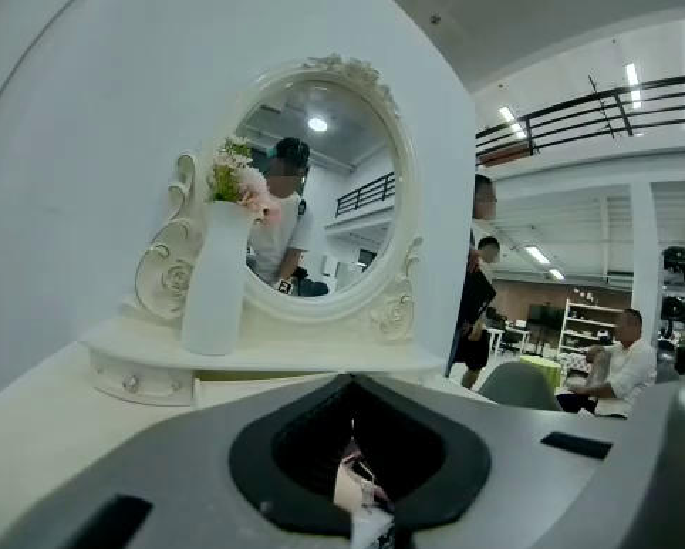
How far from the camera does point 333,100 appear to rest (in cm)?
46.4

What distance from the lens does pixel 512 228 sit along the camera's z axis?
3.163 m

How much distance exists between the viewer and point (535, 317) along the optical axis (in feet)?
16.703

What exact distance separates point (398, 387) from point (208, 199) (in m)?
0.352

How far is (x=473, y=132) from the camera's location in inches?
30.32

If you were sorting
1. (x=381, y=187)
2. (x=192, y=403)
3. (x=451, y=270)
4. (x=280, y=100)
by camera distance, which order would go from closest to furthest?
(x=192, y=403)
(x=280, y=100)
(x=381, y=187)
(x=451, y=270)

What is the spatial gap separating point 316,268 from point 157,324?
0.348 m

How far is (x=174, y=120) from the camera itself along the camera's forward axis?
299 millimetres

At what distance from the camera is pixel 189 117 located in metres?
0.311

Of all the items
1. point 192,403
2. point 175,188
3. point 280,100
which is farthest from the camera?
point 280,100

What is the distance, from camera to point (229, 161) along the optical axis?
26.8 cm

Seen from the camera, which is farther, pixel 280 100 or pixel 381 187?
pixel 381 187

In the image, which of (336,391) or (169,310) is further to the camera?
(169,310)

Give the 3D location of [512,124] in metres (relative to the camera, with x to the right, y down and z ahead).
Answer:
(2.348, -2.086, 2.106)

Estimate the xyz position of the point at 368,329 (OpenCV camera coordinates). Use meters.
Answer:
(0.067, 0.140, 0.536)

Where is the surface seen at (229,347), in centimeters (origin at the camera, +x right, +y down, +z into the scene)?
(-18.3, 11.9, 31.7)

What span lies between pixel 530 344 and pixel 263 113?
7912 millimetres

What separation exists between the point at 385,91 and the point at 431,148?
0.778 feet

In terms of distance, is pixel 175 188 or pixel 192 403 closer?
pixel 192 403

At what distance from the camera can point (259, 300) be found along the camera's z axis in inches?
16.00

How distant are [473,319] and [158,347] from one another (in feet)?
3.766

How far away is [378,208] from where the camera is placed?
1.854 ft

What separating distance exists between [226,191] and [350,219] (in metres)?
0.311
